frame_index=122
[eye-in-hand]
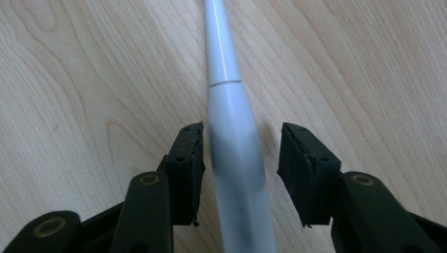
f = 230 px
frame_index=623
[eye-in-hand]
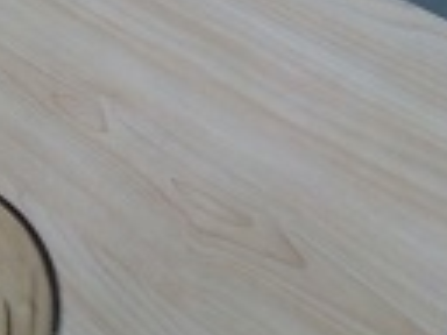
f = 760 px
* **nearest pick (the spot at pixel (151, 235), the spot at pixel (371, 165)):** spot at pixel (151, 235)
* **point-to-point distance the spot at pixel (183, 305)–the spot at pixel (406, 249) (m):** 0.094
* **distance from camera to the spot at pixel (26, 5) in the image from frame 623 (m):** 0.373
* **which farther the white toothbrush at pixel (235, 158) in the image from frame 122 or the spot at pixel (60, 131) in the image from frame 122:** spot at pixel (60, 131) in the image from frame 122
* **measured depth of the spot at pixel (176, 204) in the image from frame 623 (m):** 0.306
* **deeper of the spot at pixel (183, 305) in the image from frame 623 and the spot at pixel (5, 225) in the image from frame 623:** spot at pixel (183, 305) in the image from frame 623
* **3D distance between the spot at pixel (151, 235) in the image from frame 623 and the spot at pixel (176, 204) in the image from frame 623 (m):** 0.019
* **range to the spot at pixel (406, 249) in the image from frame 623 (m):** 0.313
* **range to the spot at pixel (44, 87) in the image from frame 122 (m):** 0.115
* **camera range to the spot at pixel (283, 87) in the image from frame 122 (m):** 0.123
